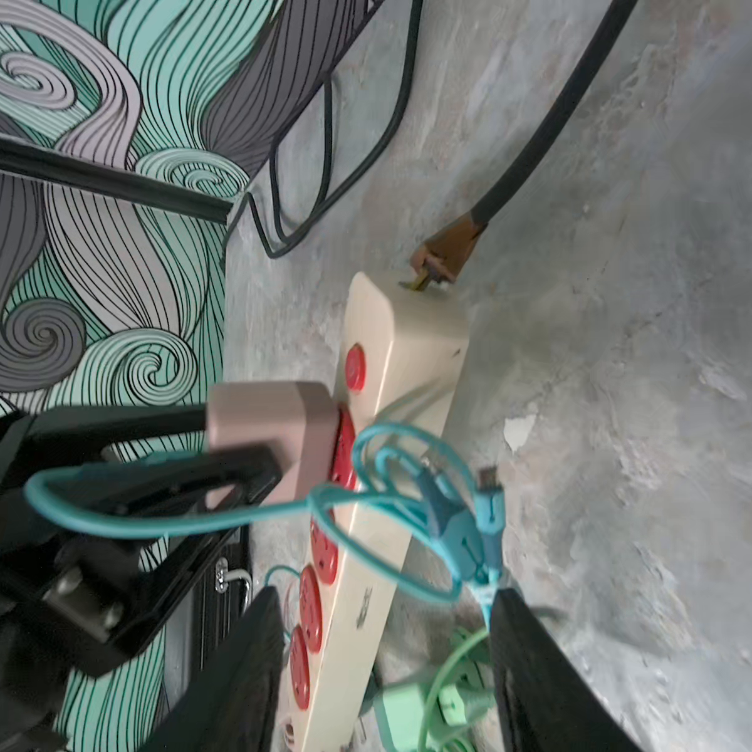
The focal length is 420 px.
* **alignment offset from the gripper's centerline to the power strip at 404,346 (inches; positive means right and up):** [0.3, 1.3]
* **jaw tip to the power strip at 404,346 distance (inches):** 2.9
